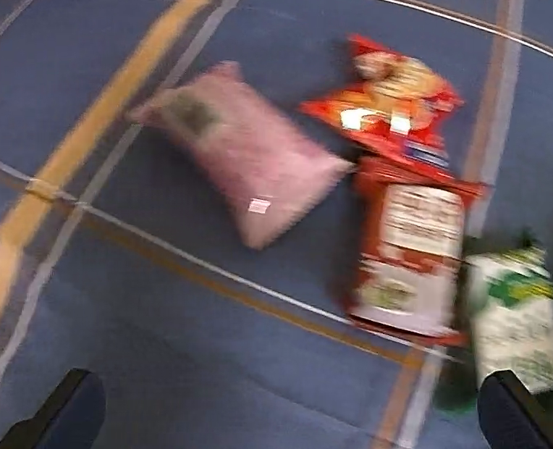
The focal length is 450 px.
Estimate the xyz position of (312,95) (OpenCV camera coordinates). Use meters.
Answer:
(0.021, -0.075, 0.252)

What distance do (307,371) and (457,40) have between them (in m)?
0.230

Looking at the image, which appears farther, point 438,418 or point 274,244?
point 274,244

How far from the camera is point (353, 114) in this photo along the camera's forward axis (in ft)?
0.662

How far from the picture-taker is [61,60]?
0.990 ft

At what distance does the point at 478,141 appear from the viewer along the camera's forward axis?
227mm

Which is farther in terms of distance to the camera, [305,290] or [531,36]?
[531,36]

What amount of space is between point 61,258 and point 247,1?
221 mm

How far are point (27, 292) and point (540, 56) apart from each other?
356mm

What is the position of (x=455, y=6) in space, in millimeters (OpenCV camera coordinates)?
(130, -162, 281)

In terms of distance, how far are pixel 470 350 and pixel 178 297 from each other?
5.29 inches

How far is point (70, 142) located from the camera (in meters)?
0.260

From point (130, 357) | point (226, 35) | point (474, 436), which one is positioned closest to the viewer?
point (474, 436)

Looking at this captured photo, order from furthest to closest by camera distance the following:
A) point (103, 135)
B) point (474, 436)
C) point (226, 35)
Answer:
1. point (226, 35)
2. point (103, 135)
3. point (474, 436)

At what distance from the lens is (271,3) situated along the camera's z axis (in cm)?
29.7

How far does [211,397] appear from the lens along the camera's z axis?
0.185m

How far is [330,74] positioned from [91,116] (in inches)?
6.08

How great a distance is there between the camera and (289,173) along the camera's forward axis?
203 mm

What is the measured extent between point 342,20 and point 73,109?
192 mm

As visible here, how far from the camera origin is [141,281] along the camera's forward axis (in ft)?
0.698

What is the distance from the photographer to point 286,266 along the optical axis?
0.209m

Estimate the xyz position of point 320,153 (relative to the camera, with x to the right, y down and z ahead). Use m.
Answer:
(0.021, -0.034, 0.210)

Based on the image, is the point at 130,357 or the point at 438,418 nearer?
the point at 438,418
